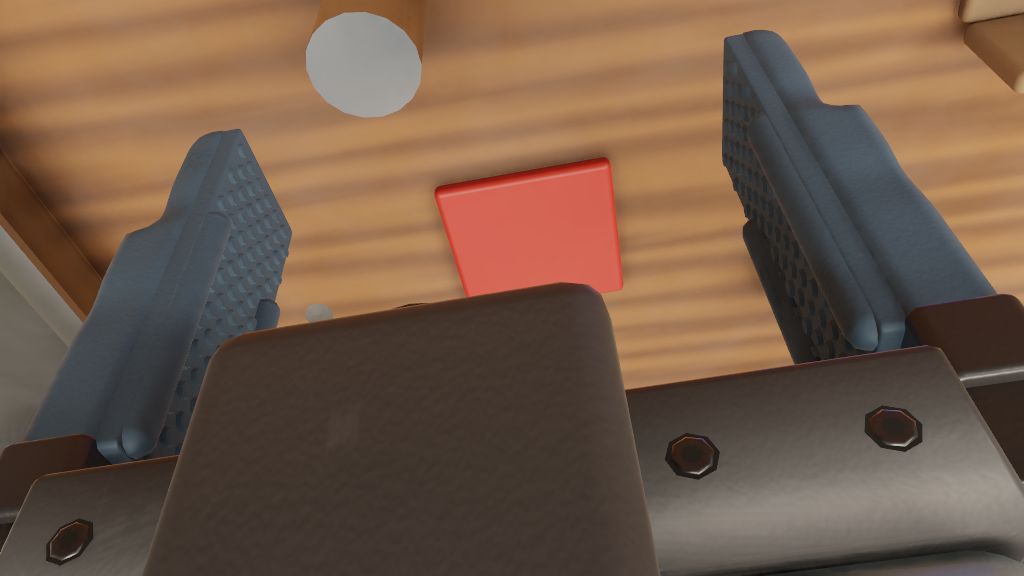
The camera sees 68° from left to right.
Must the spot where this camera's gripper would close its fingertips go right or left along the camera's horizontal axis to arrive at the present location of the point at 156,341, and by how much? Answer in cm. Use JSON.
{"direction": "left", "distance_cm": 4.7}

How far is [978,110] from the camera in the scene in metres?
0.329

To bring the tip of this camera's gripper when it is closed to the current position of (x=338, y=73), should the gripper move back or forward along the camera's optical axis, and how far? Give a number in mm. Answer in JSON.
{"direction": "forward", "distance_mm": 83}

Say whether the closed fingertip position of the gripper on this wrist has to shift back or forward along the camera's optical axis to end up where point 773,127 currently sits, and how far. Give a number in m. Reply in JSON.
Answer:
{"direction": "back", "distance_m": 0.037}

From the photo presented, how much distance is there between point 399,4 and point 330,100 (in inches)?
1.48

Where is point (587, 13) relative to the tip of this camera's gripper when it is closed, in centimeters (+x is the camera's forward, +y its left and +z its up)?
(13.5, -3.4, 7.6)

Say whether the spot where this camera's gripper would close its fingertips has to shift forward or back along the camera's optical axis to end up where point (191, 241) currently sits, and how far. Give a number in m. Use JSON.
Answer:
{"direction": "back", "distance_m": 0.030}

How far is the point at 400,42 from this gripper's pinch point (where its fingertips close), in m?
0.094

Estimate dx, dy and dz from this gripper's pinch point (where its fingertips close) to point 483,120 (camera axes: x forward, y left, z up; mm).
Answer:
(166, 7, 41)

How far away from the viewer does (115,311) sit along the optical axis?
0.114 metres

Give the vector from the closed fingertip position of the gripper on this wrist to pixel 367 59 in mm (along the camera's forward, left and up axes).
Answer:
(80, 40, 41)

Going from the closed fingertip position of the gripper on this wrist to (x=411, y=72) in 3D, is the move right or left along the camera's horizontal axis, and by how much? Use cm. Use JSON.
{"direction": "left", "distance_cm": 2.7}

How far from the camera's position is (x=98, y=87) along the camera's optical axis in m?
0.302

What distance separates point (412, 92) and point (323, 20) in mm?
34

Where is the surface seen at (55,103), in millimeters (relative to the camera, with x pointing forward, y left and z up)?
(306, 185, 75)

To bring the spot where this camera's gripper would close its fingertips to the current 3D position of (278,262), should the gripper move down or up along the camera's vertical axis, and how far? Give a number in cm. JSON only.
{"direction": "down", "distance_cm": 2.5}

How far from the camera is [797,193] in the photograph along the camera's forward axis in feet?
0.352

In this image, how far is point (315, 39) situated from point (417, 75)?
3.2cm

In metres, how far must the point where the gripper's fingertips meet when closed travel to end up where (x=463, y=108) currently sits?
0.168

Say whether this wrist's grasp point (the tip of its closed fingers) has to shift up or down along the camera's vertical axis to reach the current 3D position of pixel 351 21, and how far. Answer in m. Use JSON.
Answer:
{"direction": "up", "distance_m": 0.050}
